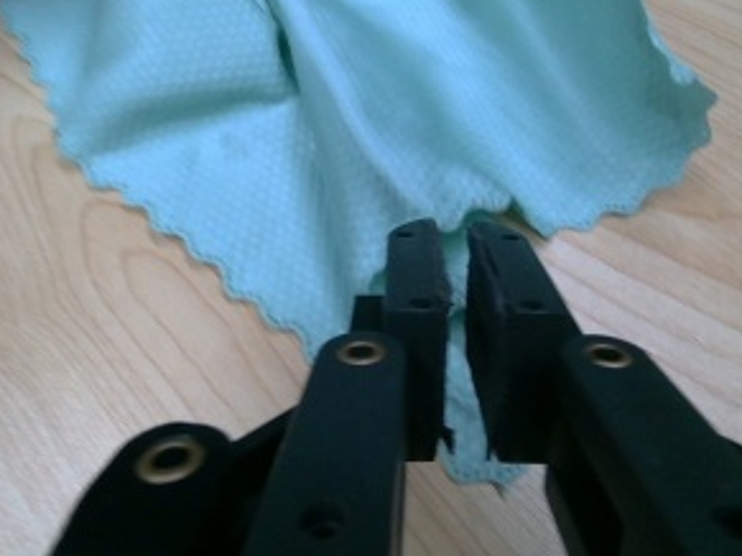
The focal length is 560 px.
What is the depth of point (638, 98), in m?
0.160
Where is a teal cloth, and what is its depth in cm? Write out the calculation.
Position in the image: (312, 93)
Endpoints: (62, 149), (692, 149)
Size in pixels = 692 − 62 = 630 px
Physical size ≈ 18.1 cm
Distance from the camera = focal length × physical size ÷ size in pixels = 560 × 18.1 ÷ 630 = 16.1 cm
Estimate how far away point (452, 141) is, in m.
0.155
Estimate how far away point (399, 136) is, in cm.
14.5
